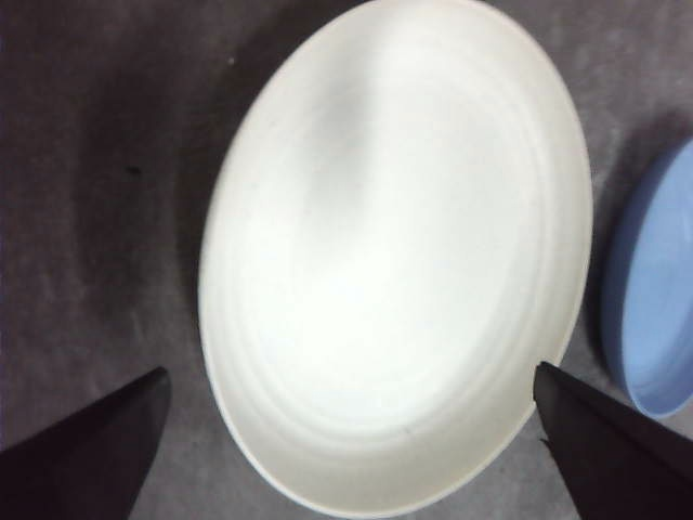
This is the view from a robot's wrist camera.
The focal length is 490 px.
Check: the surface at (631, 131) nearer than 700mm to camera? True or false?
true
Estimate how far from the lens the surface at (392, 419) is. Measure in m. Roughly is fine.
approx. 0.22m
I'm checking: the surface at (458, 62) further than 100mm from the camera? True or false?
true
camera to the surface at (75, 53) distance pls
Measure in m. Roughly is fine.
approx. 0.14m
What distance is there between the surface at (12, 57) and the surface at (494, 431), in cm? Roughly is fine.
approx. 24cm
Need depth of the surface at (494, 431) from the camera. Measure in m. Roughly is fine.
approx. 0.24m
